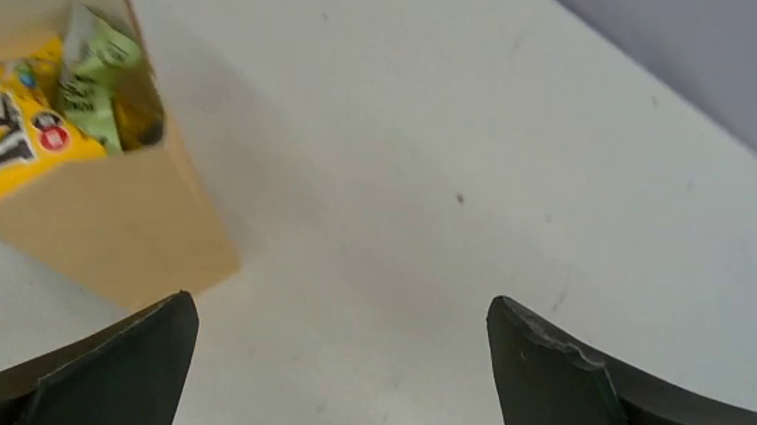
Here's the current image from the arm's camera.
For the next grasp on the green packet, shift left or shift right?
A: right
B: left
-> B
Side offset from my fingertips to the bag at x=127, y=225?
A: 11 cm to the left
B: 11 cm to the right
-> A
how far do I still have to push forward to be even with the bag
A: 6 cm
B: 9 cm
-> B
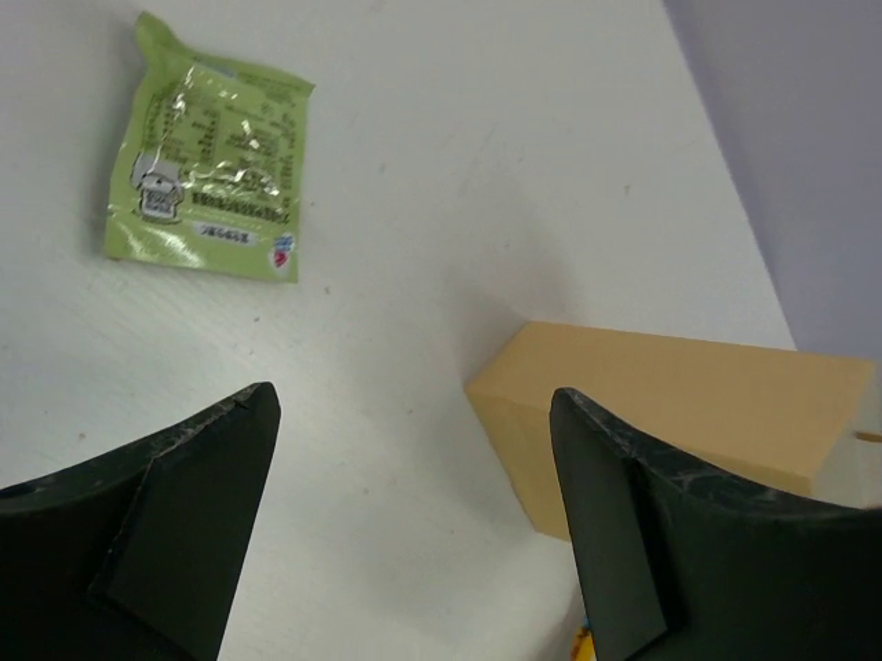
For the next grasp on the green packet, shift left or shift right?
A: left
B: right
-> A
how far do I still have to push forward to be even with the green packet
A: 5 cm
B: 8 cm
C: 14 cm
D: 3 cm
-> C
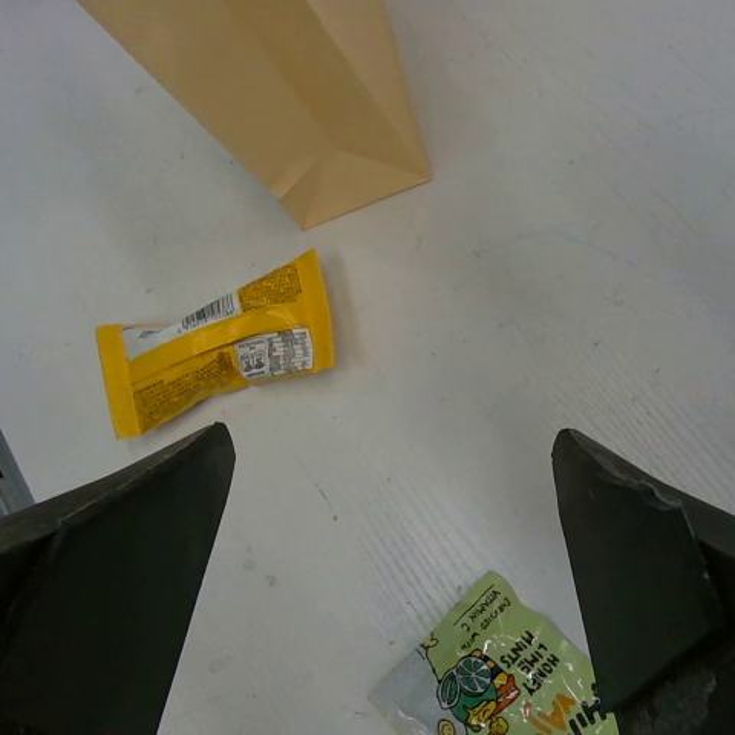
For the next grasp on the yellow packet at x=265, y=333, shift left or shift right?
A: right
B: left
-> B
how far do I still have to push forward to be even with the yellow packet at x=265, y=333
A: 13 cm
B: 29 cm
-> A
